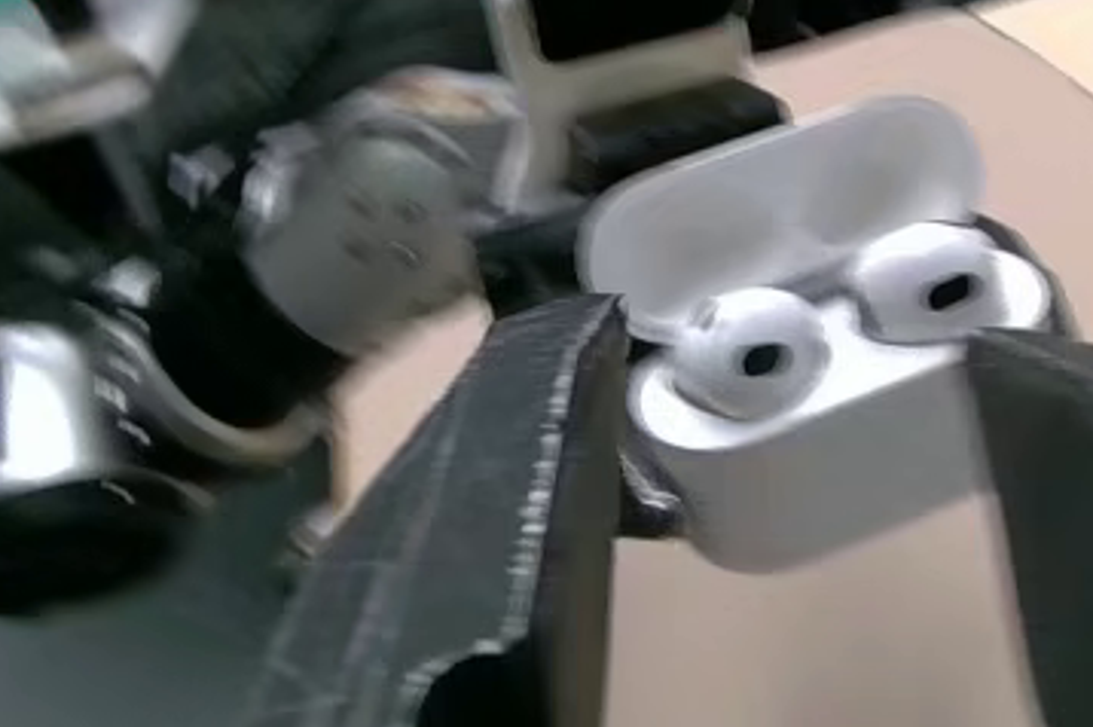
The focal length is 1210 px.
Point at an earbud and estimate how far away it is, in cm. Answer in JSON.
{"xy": [755, 349], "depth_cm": 13.6}
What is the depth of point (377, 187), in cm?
28.0
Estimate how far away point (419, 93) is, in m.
0.276
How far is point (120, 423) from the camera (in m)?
0.314
